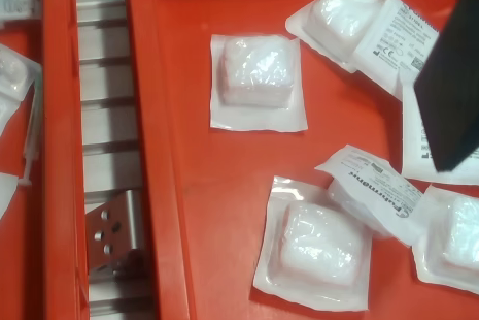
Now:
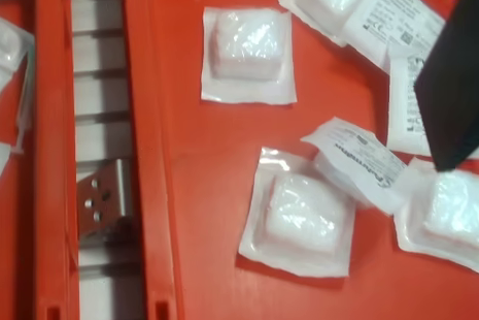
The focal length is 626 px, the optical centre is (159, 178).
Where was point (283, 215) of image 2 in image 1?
[299, 246]
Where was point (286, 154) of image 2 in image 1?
[299, 183]
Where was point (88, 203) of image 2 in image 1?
[97, 236]
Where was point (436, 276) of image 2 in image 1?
[457, 307]
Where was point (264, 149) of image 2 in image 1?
[276, 177]
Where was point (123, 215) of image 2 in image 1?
[133, 247]
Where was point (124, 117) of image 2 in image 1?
[132, 146]
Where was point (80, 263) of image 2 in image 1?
[91, 299]
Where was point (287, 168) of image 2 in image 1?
[301, 198]
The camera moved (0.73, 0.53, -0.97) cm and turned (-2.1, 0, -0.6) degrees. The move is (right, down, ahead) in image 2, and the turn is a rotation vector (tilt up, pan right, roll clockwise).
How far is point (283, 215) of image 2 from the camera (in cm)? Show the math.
In image 1: (299, 246)
Lens distortion: small
With the camera's turn undone = (299, 246) rotated by (2.1, 0, 0.6) degrees = (298, 224)
Shift in x = 298 - 283 = 15 px
Pixels from centre = 298 - 159 = 139 px
Depth = (focal length · move right - pixels from centre · move ahead) / shift = (626 · 0.73 - 139 · (-0.97)) / 15 = (456.98 - (-134.83)) / 15 = 591.81 / 15 = 39.5 cm
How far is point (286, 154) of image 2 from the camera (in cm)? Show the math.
In image 1: (299, 183)
Lens distortion: small
With the camera's turn undone = (299, 183) rotated by (2.1, 0, 0.6) degrees = (299, 162)
Shift in x = 299 - 286 = 13 px
Pixels from centre = 299 - 159 = 140 px
Depth = (focal length · move right - pixels from centre · move ahead) / shift = (626 · 0.73 - 140 · (-0.97)) / 13 = (456.98 - (-135.8)) / 13 = 592.78 / 13 = 45.6 cm
